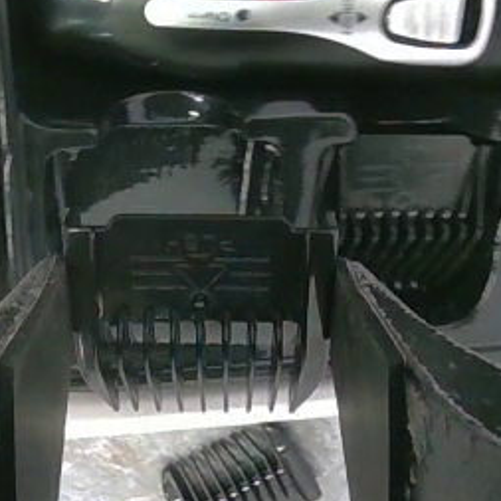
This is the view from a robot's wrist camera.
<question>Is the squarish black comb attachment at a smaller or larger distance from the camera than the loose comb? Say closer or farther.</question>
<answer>closer</answer>
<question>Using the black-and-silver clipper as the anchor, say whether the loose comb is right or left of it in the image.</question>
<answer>left</answer>
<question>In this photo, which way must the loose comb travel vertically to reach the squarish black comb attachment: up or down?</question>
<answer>up</answer>
